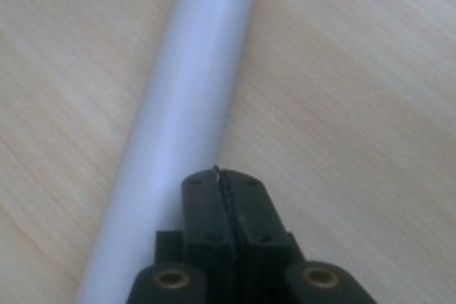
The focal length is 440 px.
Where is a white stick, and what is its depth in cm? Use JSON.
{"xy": [173, 142], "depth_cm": 11.3}
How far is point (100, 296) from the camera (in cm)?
9.2
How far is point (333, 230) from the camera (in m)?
0.131
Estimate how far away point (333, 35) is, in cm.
15.8
